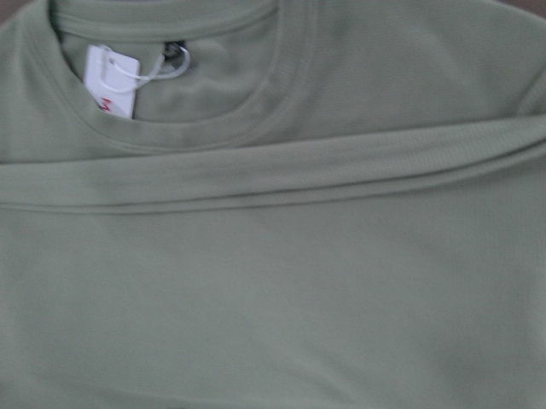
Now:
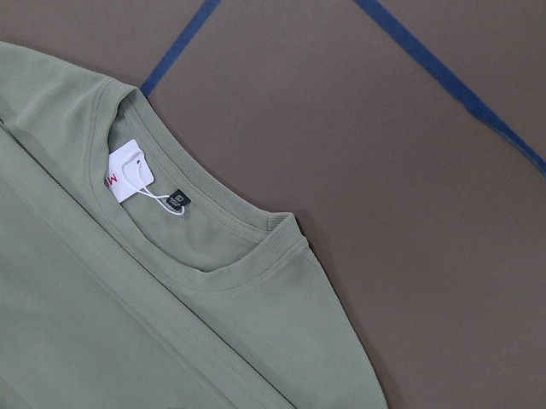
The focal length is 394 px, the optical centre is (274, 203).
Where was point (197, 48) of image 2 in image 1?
out of view
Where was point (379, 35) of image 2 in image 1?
out of view
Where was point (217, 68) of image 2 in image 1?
out of view
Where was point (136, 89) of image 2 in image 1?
out of view
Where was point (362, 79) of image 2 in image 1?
out of view
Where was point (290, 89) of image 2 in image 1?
out of view
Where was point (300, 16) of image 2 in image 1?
out of view
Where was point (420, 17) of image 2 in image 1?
out of view
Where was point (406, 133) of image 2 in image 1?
out of view
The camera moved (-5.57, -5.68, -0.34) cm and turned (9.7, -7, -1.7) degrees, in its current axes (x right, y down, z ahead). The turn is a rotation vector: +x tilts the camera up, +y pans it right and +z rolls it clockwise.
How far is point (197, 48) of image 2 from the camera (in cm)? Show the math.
In image 1: out of view, so can't triangulate
Estimated depth ≈ 31.1 cm
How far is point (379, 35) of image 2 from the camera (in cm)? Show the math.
In image 1: out of view, so can't triangulate
Estimated depth ≈ 26.8 cm
